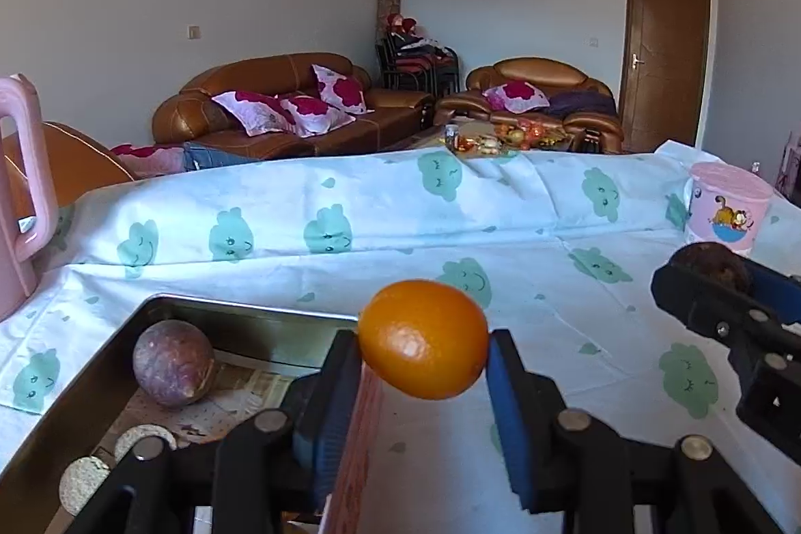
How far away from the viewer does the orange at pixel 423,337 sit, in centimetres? Looks like 10.9 centimetres.
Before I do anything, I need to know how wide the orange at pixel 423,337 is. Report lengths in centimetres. Probably around 3.7 centimetres.
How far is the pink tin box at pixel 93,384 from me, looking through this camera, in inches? Maybe 6.3 inches.
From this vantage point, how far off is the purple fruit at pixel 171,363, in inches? It's roughly 7.1 inches from the lens.
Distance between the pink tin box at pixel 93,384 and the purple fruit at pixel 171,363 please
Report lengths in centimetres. 5.1 centimetres or so.
